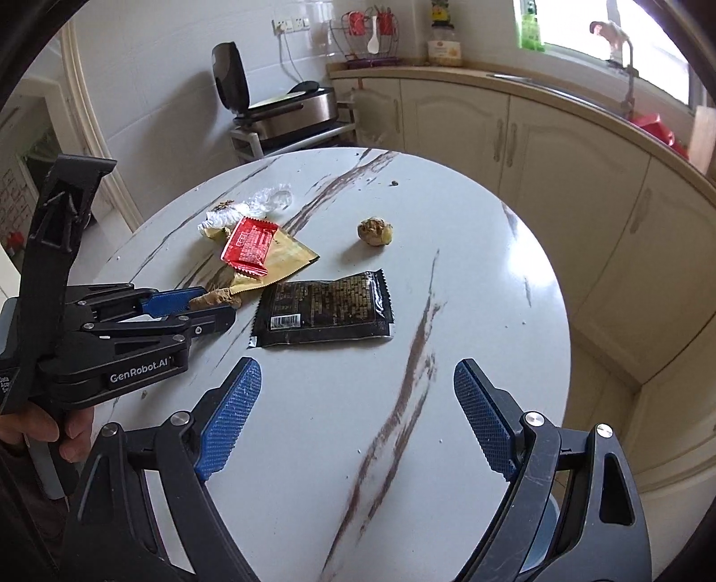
**Between the surface at (263,121) and the surface at (291,278), which is further from where the shot was taken? Reply in plain English.**
The surface at (263,121) is further.

**Between the surface at (472,423) and the surface at (179,386), which is further from where the shot was taken? Reply in plain English.**
The surface at (179,386) is further.

**Between the surface at (313,479) and the surface at (151,281), which is further from where the shot was taken? Reply in plain English.**
The surface at (151,281) is further.

**Tell me the distance from the viewpoint to the surface at (300,177). [inches] Reply in plain English.**
I'd say 13.6 inches.

**How far is the surface at (179,386) located from the surface at (263,121), in inches? Reply in plain English.**
Around 35.0 inches, point to point.

